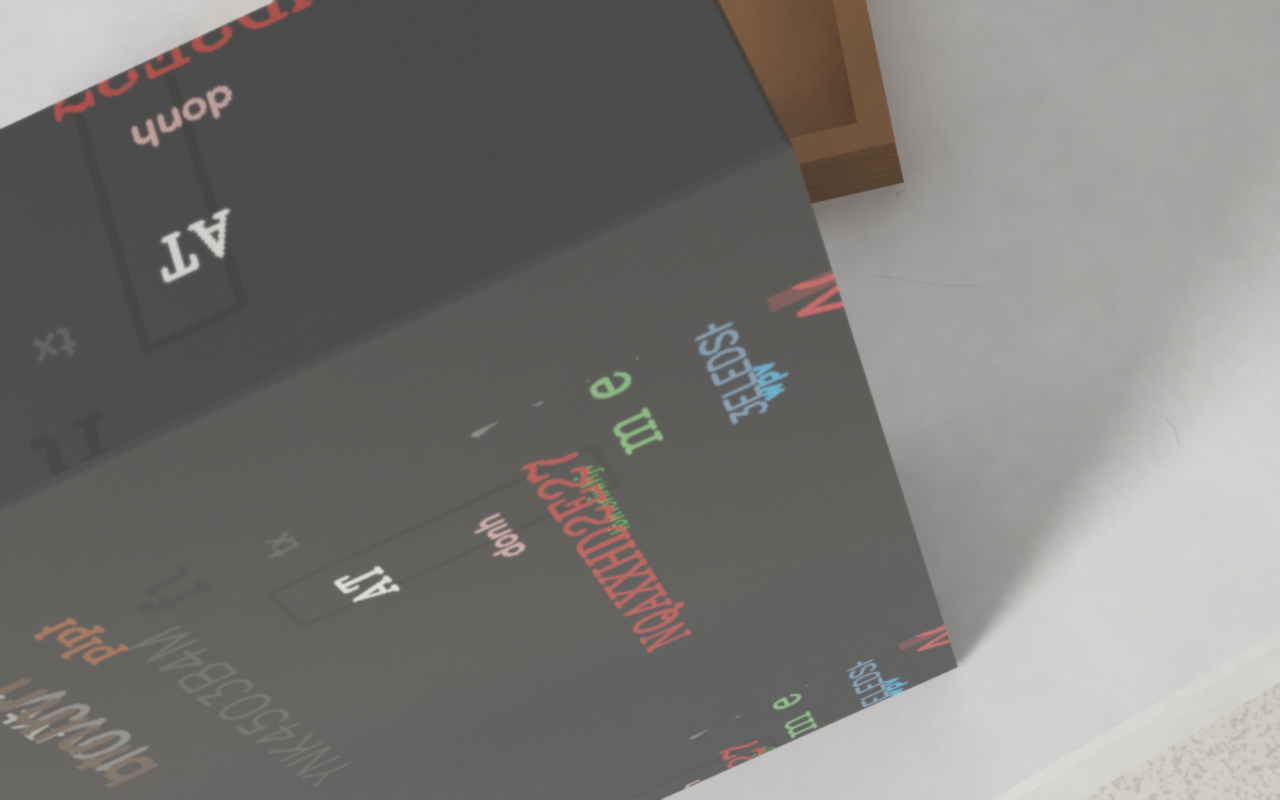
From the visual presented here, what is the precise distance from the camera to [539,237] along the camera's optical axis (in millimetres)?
271

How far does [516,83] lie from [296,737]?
0.133m

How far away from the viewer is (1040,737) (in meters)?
0.437

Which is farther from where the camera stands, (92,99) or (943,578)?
(943,578)

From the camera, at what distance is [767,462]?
338 millimetres

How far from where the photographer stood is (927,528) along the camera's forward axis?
0.463 m

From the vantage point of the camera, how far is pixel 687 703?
0.410 metres

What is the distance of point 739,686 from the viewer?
1.352ft

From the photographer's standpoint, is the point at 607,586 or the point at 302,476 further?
the point at 607,586

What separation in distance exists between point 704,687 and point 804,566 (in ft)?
0.141

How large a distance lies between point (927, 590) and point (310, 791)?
12.2 cm

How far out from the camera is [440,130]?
0.282 m

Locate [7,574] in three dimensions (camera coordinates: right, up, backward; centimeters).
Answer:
(-8.6, -2.4, -28.6)

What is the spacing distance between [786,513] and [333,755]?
91 mm

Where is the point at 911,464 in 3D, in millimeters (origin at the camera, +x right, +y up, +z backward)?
(60, -14, -470)

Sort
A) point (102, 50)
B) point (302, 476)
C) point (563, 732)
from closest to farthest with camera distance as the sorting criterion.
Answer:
point (302, 476) < point (563, 732) < point (102, 50)

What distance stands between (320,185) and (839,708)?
0.202 metres

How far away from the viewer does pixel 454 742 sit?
1.266ft

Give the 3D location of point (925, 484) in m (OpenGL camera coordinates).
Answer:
(0.063, -0.019, -0.467)

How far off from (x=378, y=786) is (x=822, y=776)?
0.335 feet

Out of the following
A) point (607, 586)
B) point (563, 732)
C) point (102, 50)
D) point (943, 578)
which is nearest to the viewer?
point (607, 586)

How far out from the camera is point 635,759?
425 mm
